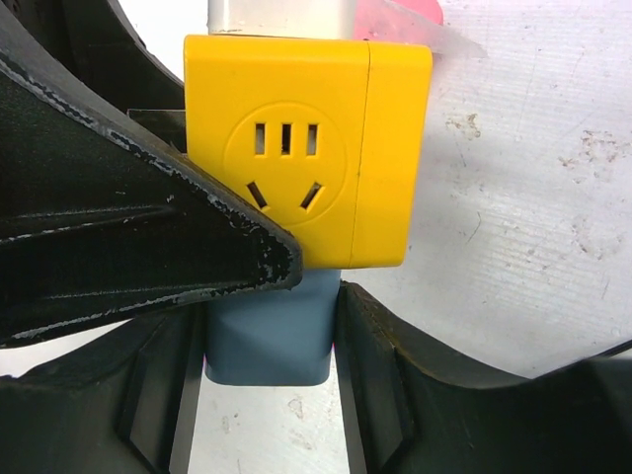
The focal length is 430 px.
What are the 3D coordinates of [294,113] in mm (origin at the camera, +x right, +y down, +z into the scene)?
(-5, -29, 99)

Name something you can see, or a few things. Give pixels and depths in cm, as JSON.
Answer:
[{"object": "grey plug", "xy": [268, 340], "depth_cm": 12.9}]

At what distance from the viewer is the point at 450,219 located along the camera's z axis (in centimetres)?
26.2

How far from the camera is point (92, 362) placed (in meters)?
0.073

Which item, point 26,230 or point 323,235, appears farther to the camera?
point 323,235

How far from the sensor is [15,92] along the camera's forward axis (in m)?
0.080

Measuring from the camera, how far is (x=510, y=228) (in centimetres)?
24.9

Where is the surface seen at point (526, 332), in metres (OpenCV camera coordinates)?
(0.112, 0.051, 0.239)

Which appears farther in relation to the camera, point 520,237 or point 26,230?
point 520,237

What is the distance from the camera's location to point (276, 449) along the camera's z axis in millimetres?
286

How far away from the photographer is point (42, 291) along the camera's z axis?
0.096 m

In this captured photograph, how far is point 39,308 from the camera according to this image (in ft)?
0.312

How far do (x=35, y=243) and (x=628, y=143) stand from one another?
0.269 meters

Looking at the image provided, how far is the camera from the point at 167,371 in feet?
0.301

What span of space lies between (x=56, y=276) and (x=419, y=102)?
95mm

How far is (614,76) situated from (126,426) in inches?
11.03

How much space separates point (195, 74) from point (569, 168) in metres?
0.220

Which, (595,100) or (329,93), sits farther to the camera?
(595,100)
